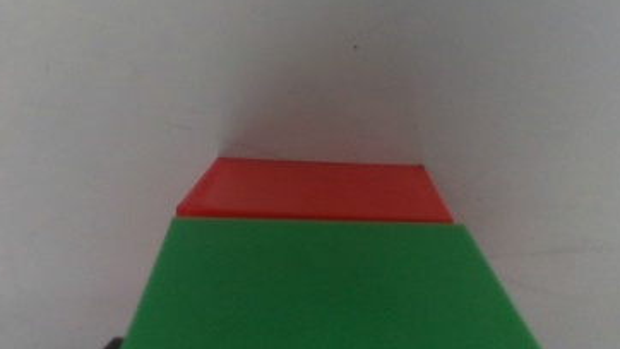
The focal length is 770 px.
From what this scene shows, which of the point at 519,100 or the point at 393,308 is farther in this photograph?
the point at 519,100

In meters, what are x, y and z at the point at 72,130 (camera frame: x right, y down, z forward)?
(-0.055, -0.010, 0.175)

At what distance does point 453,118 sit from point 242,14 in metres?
0.05

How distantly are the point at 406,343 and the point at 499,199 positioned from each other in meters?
0.09

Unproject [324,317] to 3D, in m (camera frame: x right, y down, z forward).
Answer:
(0.002, 0.019, 0.102)

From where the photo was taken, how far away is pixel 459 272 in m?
0.12

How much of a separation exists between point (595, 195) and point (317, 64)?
0.226ft

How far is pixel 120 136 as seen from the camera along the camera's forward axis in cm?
17.6

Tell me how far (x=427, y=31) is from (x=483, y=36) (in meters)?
0.01

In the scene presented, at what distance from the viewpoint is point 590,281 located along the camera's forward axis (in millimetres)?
182

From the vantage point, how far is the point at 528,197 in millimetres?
178

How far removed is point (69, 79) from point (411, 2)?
0.08 meters

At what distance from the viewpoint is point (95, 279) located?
0.597 ft

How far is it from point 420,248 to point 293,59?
60mm

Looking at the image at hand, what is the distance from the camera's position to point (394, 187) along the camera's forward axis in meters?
0.16

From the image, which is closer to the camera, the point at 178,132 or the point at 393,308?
the point at 393,308

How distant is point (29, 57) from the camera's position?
0.17 m

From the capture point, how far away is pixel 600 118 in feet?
0.57

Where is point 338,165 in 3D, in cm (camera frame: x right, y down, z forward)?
(0.6, -0.2, 17.5)

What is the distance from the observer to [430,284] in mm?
117
